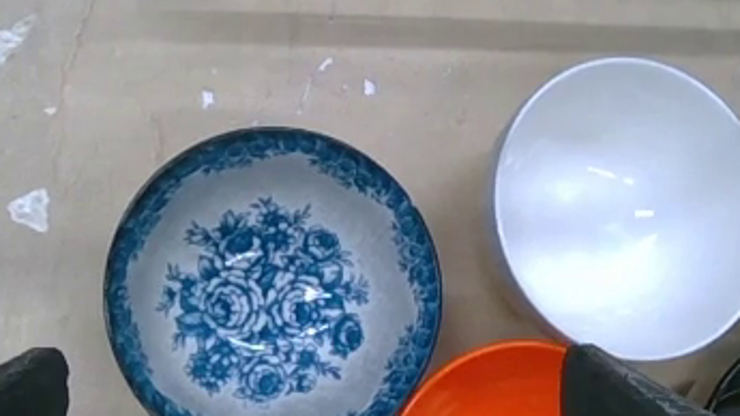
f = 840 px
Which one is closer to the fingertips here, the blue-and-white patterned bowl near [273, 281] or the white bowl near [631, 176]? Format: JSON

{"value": "blue-and-white patterned bowl"}

